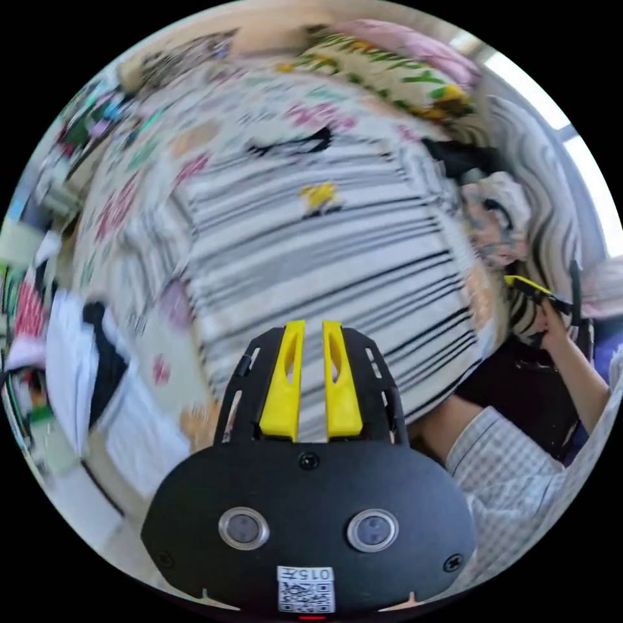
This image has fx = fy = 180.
The range from the camera to the surface at [421, 250] is 0.38 m.
The range from the camera to the surface at [469, 316] is 0.38 m.
The range from the camera to the surface at [251, 187] is 0.33 m.
The range from the camera to the surface at [311, 304] is 0.34 m.
